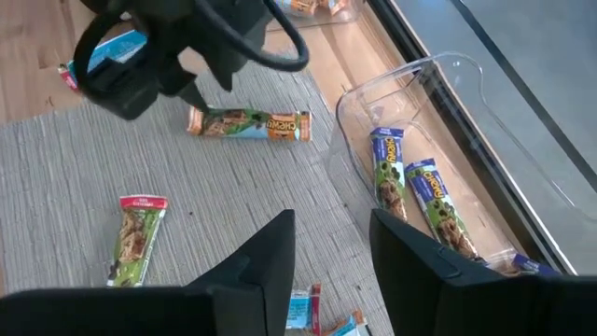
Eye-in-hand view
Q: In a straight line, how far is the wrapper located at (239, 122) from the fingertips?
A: Estimated at 257 millimeters.
